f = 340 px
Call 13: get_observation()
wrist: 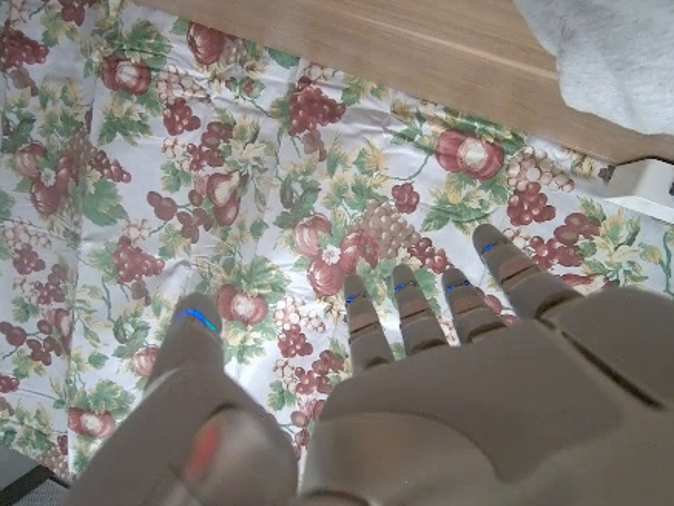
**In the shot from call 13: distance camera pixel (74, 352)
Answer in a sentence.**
The camera sees pixel (74, 352) at a depth of 653 mm.

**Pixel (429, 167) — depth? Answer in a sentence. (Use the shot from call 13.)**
Seen from the camera, pixel (429, 167) lies at a depth of 521 mm.

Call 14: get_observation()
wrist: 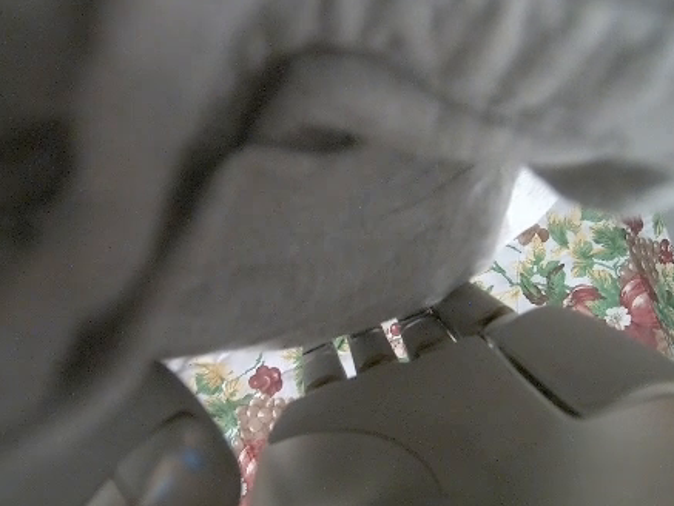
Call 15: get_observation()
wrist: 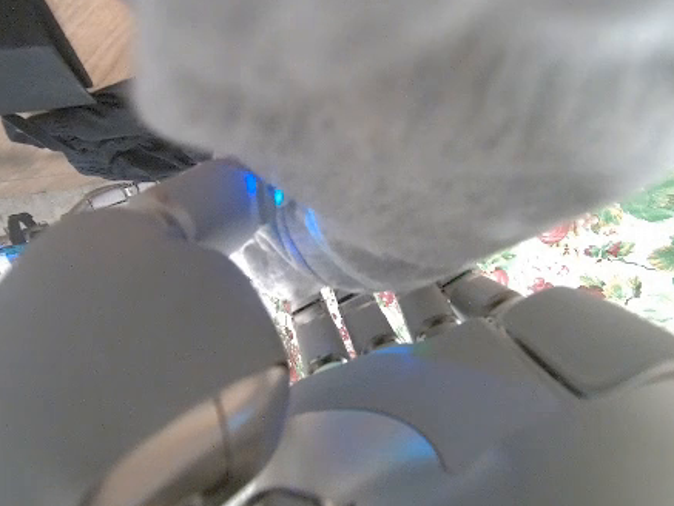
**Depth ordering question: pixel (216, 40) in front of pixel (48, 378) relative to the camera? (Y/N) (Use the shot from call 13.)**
Y

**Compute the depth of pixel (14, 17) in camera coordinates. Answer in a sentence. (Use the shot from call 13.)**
The picture puts pixel (14, 17) at a depth of 623 mm.

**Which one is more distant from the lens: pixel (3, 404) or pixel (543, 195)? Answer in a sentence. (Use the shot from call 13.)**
Between pixel (3, 404) and pixel (543, 195), the object deeper in the scene is pixel (3, 404).

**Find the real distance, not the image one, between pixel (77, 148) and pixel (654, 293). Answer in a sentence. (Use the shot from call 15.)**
Pixel (77, 148) and pixel (654, 293) are 823 mm apart.

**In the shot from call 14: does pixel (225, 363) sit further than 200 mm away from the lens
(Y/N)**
Y

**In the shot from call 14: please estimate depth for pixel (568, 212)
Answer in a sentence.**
In camera coordinates, pixel (568, 212) has a depth of 473 mm.

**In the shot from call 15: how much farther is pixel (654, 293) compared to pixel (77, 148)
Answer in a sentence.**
Subtracting the depth of pixel (77, 148) from that of pixel (654, 293) gives 196 mm.

